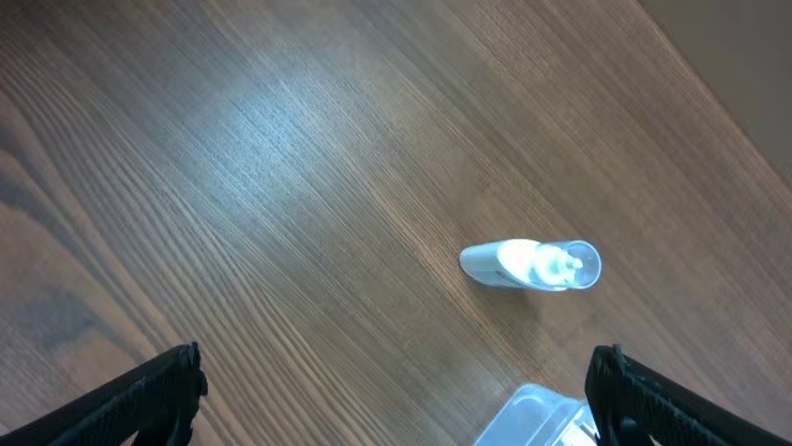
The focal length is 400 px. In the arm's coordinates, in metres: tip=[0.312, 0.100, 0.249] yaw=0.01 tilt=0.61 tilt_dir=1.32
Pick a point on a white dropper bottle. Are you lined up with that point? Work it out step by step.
White dropper bottle: pixel (517, 262)
Where the gripper would land if lowered vertically: (341, 300)
Gap right in the image ≈ 0.116 m
Gap up in the image ≈ 0.032 m
Image right, in the arm's axes = (cos(yaw), sin(yaw)) = (cos(0.01), sin(0.01)) = (1.000, 0.010)
Image up, in the arm's axes = (-sin(yaw), cos(yaw)) = (-0.010, 1.000)
Move = gap right × image right + gap up × image up = 0.116 × (1.000, 0.010) + 0.032 × (-0.010, 1.000) = (0.116, 0.033) m
New position = tip + move = (0.312, 0.100) + (0.116, 0.033) = (0.428, 0.133) m
Length of the move = √(0.116² + 0.033²) = 0.121 m
Lined up (within 0.02 m)? 0.121 ≥ 0.02, so no
